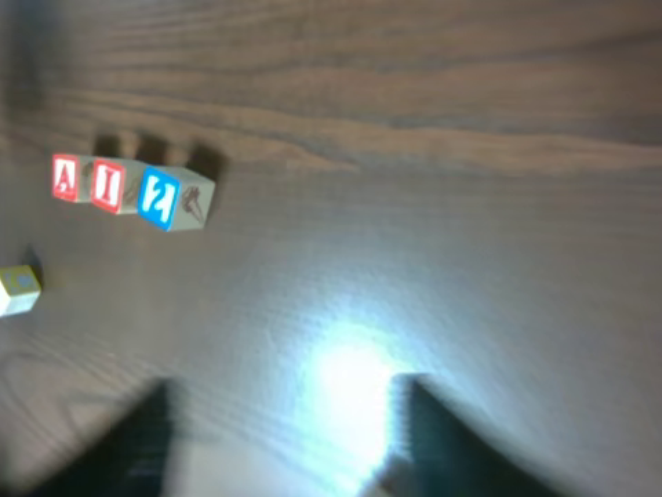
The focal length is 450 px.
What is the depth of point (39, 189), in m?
0.379
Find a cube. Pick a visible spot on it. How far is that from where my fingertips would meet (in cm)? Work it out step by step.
Where the fingertips would meet: at (281, 411), depth: about 9.5 cm
Cube: at (13, 285), depth: about 37.9 cm
Ahead = object depth - fingertip depth = 37.9 - 9.5 = 28.4 cm
Right of the fingertips: about -23.0 cm
Down from the fingertips: about -0.2 cm
Straight-line distance = sqrt(ahead^2 + right^2 + down^2) = sqrt(28.4^2 + (-23.0)^2 + (-0.2)^2) = 36.5 cm
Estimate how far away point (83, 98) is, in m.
0.334
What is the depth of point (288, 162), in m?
0.242
